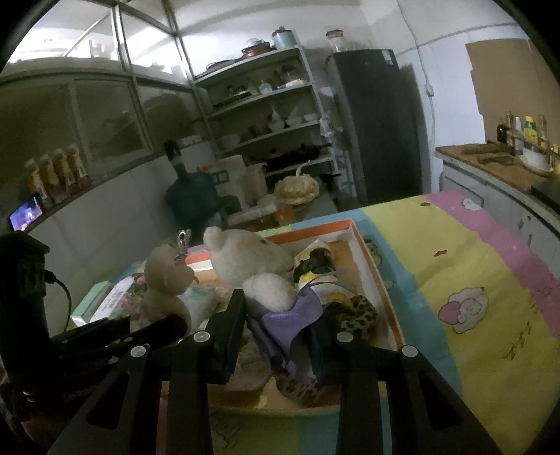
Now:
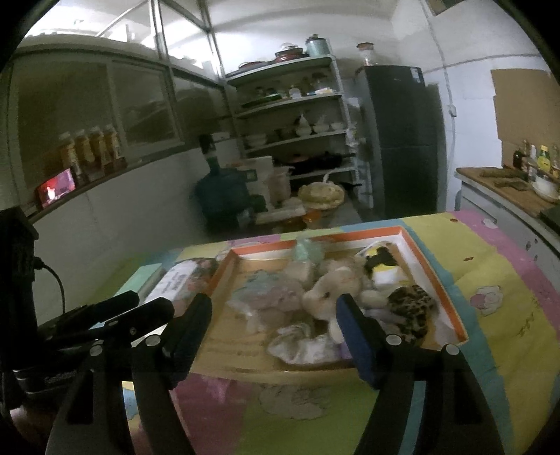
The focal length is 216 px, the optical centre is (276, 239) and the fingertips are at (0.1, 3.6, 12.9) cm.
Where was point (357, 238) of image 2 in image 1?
[307, 236]
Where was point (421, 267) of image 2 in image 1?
[369, 271]
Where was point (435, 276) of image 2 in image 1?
[381, 283]
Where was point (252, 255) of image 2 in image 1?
[192, 265]
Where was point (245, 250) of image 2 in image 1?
[190, 259]
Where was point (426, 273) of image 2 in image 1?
[374, 279]
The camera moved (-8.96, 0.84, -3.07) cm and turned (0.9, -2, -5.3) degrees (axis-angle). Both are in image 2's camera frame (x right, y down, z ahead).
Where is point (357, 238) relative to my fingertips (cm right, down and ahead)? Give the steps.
In image 1: (307, 236)
Lens distortion: too large to triangulate
Depth ≈ 33.4 cm
Right of the camera ≈ 13.3 cm
Down from the camera ≈ 0.0 cm
From the fingertips = (right, down, depth) - fingertips = (13.3, 0.0, 33.4) - (0.1, 3.6, 12.9) = (13.2, -3.6, 20.5) cm
Between the fingers? no
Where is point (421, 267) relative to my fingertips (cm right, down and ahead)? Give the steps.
In image 1: (369, 271)
Lens distortion: too large to triangulate
Depth ≈ 23.6 cm
Right of the camera ≈ 19.2 cm
Down from the camera ≈ 3.7 cm
From the fingertips = (right, down, depth) - fingertips = (19.2, 3.7, 23.6) - (0.1, 3.6, 12.9) = (19.1, 0.1, 10.7) cm
Between the fingers? no
